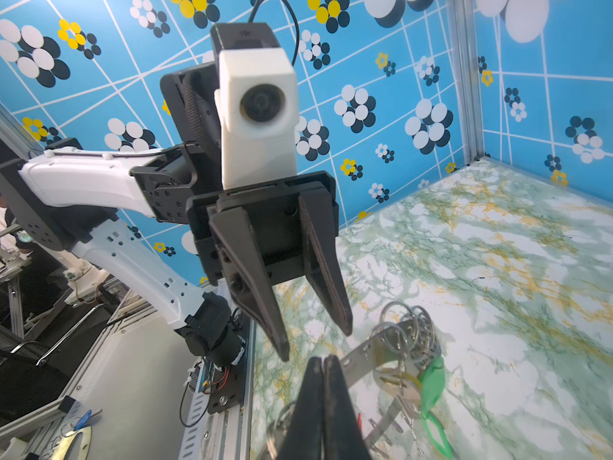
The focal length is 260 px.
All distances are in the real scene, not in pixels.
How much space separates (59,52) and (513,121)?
1.013 m

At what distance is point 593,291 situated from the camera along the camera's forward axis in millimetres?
344

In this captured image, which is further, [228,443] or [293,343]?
[293,343]

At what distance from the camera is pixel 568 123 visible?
468 mm

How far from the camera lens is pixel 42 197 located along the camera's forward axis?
0.346 m

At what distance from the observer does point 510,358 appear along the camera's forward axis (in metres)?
0.335

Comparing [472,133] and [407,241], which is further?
[472,133]

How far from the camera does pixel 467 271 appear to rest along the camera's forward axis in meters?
0.458

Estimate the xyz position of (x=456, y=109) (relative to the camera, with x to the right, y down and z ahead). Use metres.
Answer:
(0.424, -0.319, 0.697)

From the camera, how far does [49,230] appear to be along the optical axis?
0.359m

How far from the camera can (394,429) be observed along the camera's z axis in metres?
0.340

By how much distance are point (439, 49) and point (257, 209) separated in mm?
717

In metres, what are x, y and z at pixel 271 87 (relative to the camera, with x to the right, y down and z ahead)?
(-0.015, -0.060, 0.115)

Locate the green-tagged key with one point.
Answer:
[430,382]

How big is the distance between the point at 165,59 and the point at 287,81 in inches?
24.59

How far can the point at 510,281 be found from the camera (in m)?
0.411

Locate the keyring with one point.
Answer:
[361,358]

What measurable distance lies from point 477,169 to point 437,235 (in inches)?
10.12

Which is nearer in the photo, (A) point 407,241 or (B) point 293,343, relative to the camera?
(B) point 293,343
